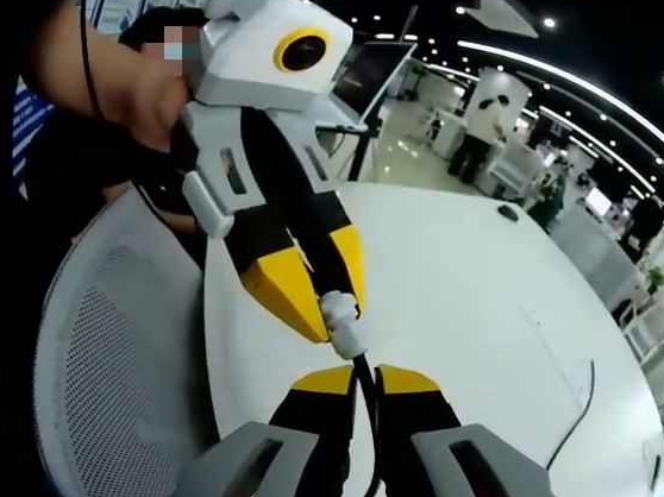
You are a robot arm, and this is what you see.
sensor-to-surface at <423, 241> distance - 51.3 centimetres
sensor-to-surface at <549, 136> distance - 207.6 centimetres
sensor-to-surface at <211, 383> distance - 22.7 centimetres
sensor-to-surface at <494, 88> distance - 374.2 centimetres
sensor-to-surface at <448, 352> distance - 31.9 centimetres
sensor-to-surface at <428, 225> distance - 57.0 centimetres
